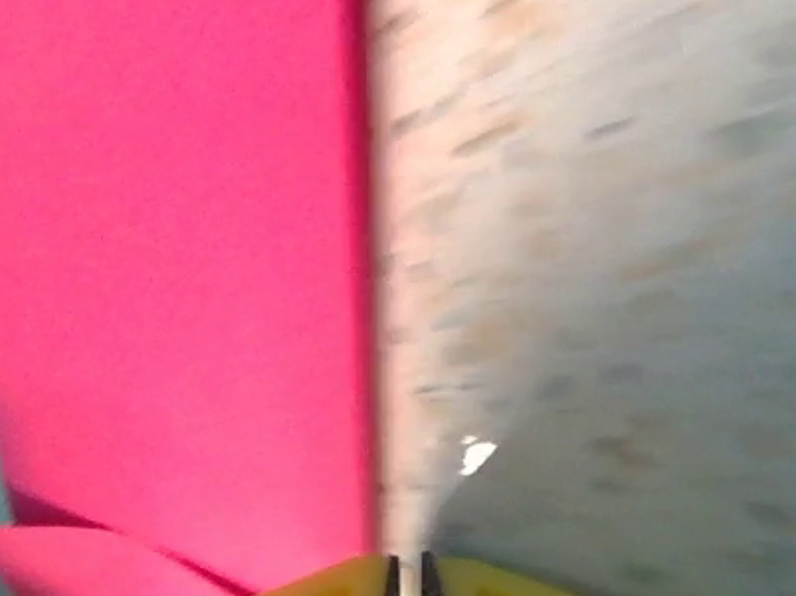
What's the lateral misalignment of the sheet @ <161, 220> relative to the jaws?
37 mm to the left.
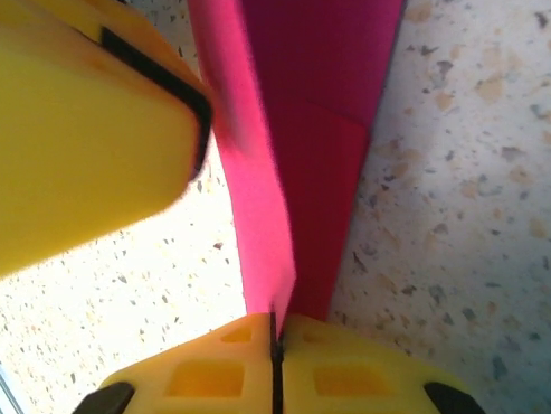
What's the lateral misalignment of the paper sheet @ <328, 24> relative to the jaws?
8 mm to the right.
